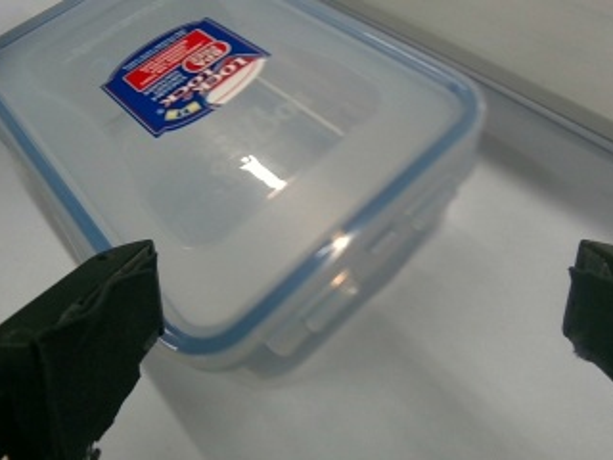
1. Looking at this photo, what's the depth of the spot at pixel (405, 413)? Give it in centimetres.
Roughly 14.9 centimetres
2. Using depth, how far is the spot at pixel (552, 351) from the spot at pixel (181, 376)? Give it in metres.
Roughly 0.144 metres
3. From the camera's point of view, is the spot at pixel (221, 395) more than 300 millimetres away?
No
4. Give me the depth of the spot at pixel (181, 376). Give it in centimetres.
Roughly 17.0 centimetres
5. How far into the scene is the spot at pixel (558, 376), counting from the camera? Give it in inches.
Roughly 5.7 inches
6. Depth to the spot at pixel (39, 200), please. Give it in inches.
Roughly 9.2 inches
